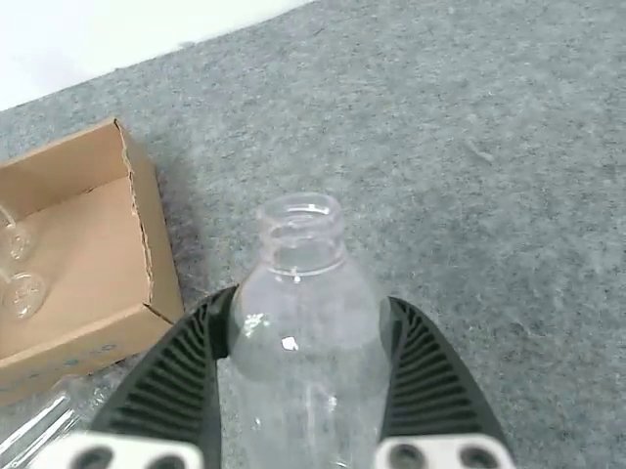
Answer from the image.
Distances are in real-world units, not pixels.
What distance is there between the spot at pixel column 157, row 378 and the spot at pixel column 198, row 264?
0.218 metres

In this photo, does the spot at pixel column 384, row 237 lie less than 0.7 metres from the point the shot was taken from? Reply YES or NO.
YES

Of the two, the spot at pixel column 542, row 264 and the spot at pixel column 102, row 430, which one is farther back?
The spot at pixel column 542, row 264

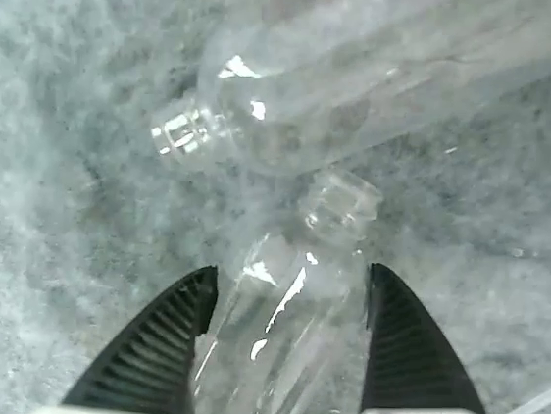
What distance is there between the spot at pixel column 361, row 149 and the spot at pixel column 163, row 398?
0.086 metres

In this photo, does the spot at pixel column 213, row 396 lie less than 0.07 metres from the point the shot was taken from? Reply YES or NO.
NO

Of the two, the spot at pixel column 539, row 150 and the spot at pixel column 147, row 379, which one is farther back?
The spot at pixel column 539, row 150

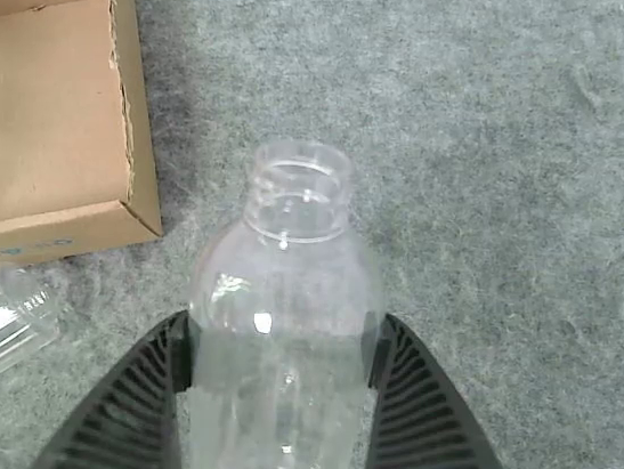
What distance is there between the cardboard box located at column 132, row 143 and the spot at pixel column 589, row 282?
0.211 metres

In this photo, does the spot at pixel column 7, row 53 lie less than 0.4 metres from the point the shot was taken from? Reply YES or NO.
YES

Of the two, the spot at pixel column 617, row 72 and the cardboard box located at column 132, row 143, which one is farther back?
The spot at pixel column 617, row 72

